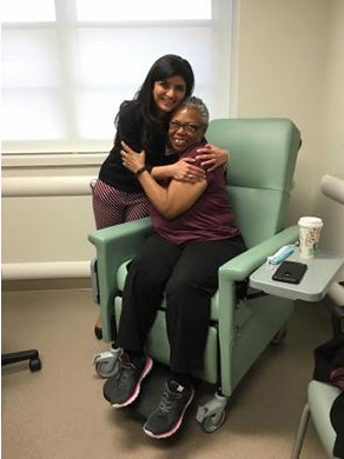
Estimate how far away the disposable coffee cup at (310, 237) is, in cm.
137.8
